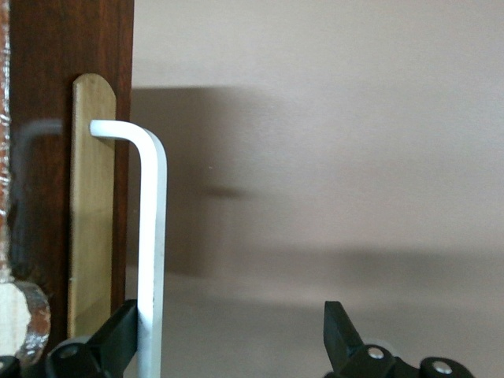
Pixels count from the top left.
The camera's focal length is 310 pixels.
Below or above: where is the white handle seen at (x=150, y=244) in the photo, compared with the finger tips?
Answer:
In the photo, the white handle seen at (x=150, y=244) is above the finger tips.
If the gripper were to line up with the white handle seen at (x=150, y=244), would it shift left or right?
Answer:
I'd say left.
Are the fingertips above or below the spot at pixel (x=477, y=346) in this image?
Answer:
The fingertips appear above the spot at pixel (x=477, y=346) in the image.
